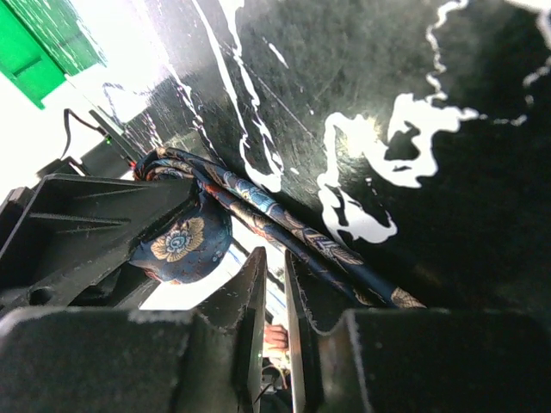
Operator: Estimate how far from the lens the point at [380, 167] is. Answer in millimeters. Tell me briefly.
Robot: 60 mm or so.
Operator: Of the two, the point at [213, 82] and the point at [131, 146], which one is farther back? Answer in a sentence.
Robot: My answer is the point at [131, 146].
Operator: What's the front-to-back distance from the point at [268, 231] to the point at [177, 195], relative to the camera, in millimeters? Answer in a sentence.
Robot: My estimate is 32 mm.
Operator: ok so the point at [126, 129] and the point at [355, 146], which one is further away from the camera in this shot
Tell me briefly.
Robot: Probably the point at [126, 129].
